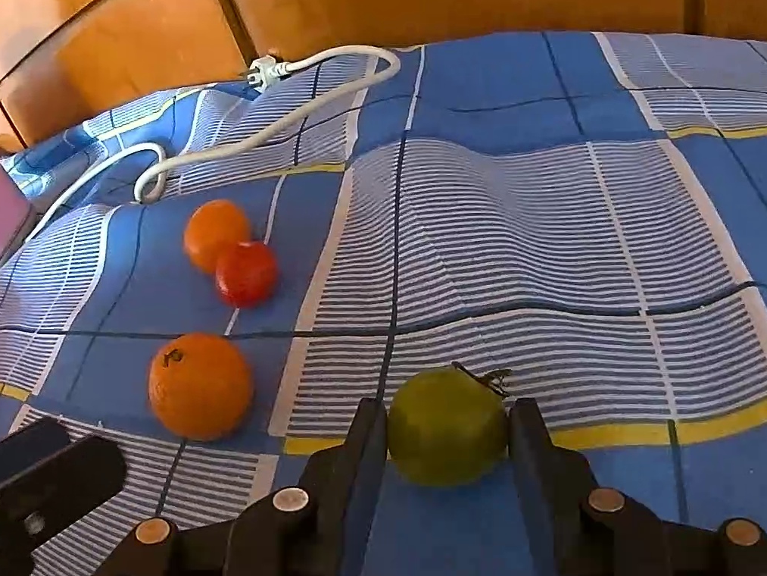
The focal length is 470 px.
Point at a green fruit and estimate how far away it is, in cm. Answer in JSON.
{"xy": [447, 427], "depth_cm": 11.2}
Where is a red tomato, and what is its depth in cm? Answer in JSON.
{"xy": [247, 273], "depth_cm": 18.4}
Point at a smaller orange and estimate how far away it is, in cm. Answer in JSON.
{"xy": [216, 233], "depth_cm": 19.8}
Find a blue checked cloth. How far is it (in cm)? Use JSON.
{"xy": [684, 251], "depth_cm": 16.3}
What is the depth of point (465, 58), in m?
0.297
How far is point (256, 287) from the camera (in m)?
0.185
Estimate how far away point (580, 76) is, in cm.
26.4
